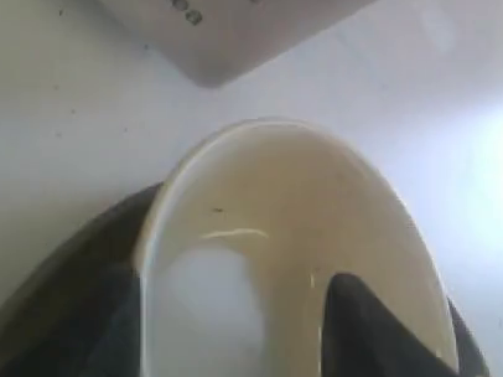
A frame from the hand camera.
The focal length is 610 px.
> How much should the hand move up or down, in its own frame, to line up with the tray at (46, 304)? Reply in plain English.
The gripper's vertical error to the tray at (46, 304), expressed in its own frame, is 0.029 m down.
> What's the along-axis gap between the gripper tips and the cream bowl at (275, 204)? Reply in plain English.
Measured along the approach axis, the fingertips are short of the cream bowl at (275, 204) by 0.101 m.
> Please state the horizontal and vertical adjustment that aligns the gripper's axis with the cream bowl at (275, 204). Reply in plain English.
In the gripper's frame, pointing the fingers straight at the cream bowl at (275, 204) calls for a shift of 0.016 m right and 0.024 m down.
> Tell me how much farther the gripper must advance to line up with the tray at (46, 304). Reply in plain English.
The forward offset of the tray at (46, 304) from the gripper's fingertips along the gripper's pointing direction is 0.047 m.
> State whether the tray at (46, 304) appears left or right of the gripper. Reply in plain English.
To bring the tool in line with the tray at (46, 304), nudge it left.
